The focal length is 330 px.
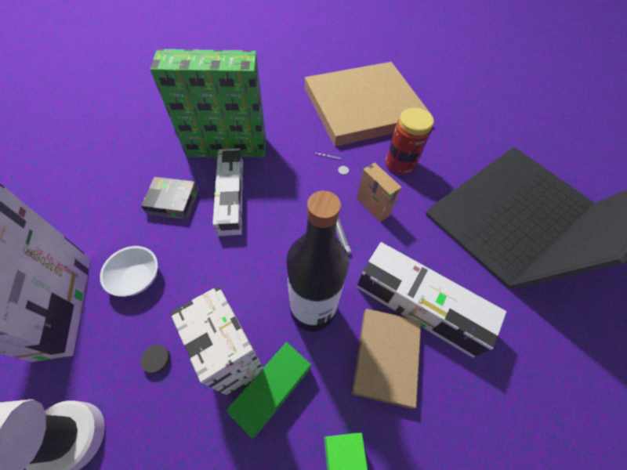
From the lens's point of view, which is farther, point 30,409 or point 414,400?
point 414,400

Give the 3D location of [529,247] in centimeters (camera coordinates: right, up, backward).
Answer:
(40.5, -2.4, -62.3)

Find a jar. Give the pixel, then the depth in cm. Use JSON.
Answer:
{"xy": [409, 140], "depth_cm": 63.1}

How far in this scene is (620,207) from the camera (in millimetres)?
563

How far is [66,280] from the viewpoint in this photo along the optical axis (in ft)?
1.692

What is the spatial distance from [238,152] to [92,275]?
0.348m

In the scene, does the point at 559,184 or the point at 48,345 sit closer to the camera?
the point at 48,345

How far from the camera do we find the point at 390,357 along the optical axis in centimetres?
50.2

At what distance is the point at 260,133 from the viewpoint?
0.672 metres

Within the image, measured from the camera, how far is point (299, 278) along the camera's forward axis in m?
0.379

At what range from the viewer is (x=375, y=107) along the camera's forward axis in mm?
779

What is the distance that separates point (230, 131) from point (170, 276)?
0.305 meters

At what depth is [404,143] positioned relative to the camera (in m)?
0.641

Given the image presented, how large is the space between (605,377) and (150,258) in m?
0.765

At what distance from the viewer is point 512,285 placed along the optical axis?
57.7 centimetres

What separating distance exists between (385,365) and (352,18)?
1029 mm

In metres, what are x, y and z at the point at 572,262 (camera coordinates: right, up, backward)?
(0.386, -0.040, -0.494)

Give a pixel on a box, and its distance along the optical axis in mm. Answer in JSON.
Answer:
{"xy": [212, 99], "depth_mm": 601}

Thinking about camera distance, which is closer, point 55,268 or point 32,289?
point 32,289

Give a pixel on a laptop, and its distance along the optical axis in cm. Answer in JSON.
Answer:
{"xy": [532, 223], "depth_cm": 65.0}
